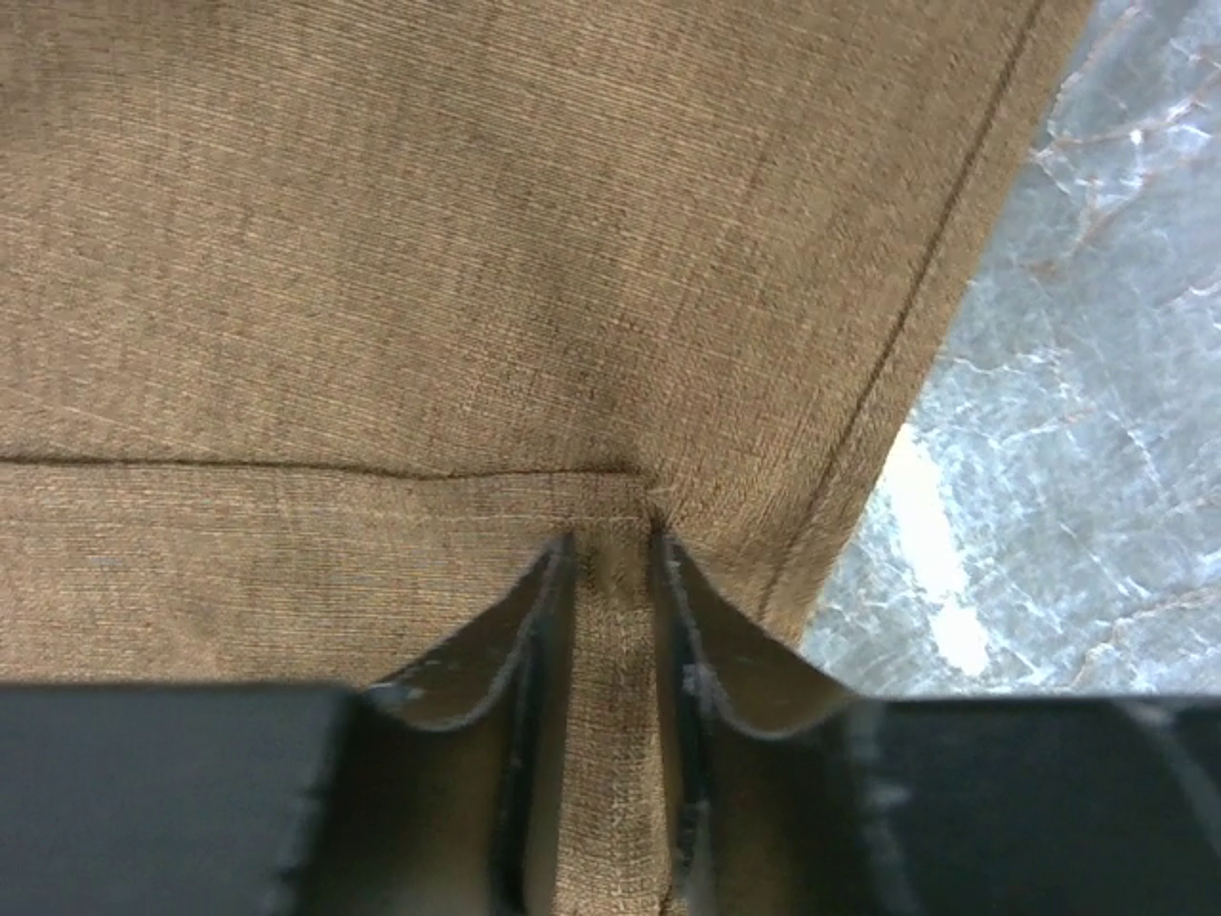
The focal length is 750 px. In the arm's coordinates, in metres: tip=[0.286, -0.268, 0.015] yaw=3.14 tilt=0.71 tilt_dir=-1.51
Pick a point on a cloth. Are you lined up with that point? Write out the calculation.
Cloth: pixel (395, 291)
Going straight down, the gripper lands at: (612, 554)
Error right in the picture: about -0.041 m
Error up in the picture: about 0.052 m
Picture right, in the arm's axes = (cos(yaw), sin(yaw)) = (cos(3.14), sin(3.14)) = (-1.000, 0.002)
Picture up, in the arm's axes = (-sin(yaw), cos(yaw)) = (-0.002, -1.000)
Move = error right * picture right + error up * picture up = -0.041 * (-1.000, 0.002) + 0.052 * (-0.002, -1.000) = (0.041, -0.052) m
Goal = tip + move = (0.286, -0.268) + (0.041, -0.052) = (0.327, -0.320) m
Length of the move = sqrt(0.041^2 + (-0.052)^2) = 0.066 m
Lined up (within 0.02 m)? 0.066 >= 0.02, so no
